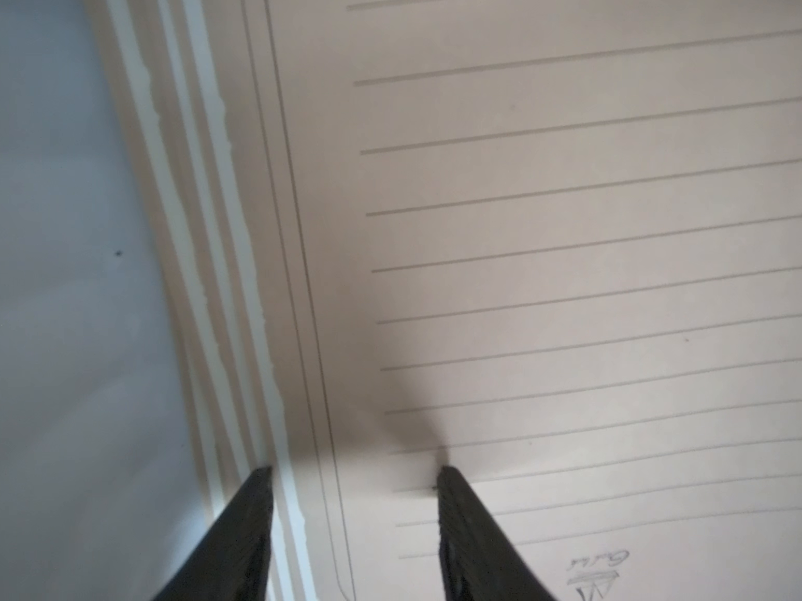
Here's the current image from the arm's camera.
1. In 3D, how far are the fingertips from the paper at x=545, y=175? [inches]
3.4
